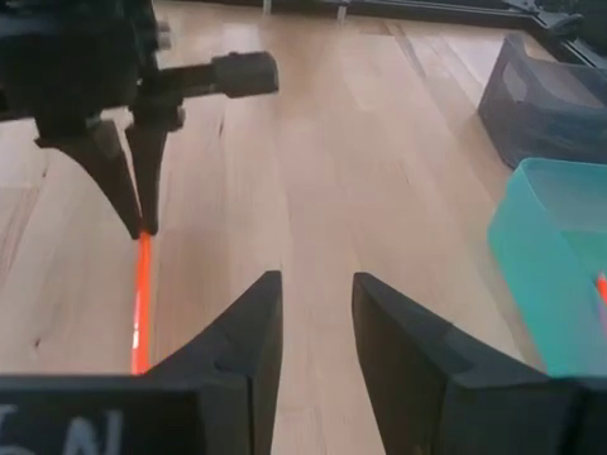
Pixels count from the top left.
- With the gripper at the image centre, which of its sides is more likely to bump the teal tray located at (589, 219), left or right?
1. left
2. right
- 2
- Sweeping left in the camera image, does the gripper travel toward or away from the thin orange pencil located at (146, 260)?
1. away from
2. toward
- 2
